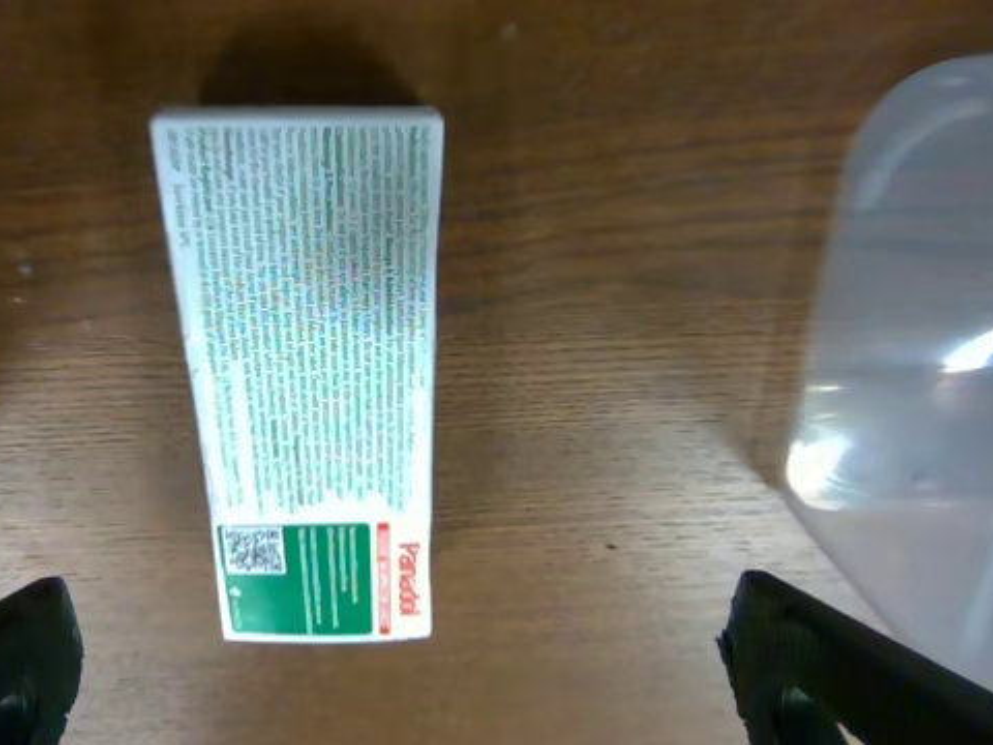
Measure the width of the white-and-green cardboard box from the image. Measure in metres.
about 0.050 m
